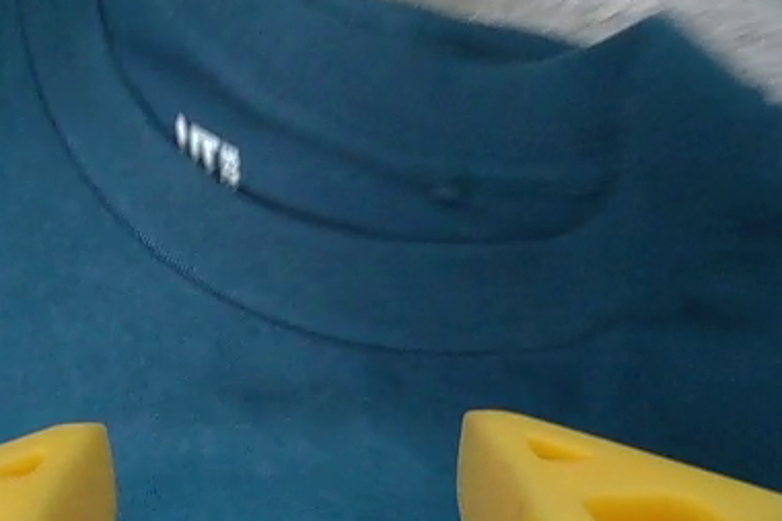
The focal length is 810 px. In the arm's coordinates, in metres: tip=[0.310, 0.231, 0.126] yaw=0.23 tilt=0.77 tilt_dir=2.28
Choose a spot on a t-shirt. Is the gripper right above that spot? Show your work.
T-shirt: at (336, 274)
Going straight down, the gripper lands at: (435, 402)
Offset right in the picture: about -0.021 m
Offset up in the picture: about 0.025 m
Picture right, in the arm's axes = (cos(yaw), sin(yaw)) = (cos(0.23), sin(0.23)) = (0.974, 0.228)
Picture up, in the arm's axes = (-sin(yaw), cos(yaw)) = (-0.228, 0.974)
Move = offset right * picture right + offset up * picture up = -0.021 * (0.974, 0.228) + 0.025 * (-0.228, 0.974) = (-0.026, 0.020) m
Goal = tip + move = (0.310, 0.231) + (-0.026, 0.020) = (0.284, 0.251) m
Distance to move = sqrt((-0.026)^2 + 0.020^2) = 0.033 m
Lined up (within 0.02 m)? 0.033 >= 0.02, so no
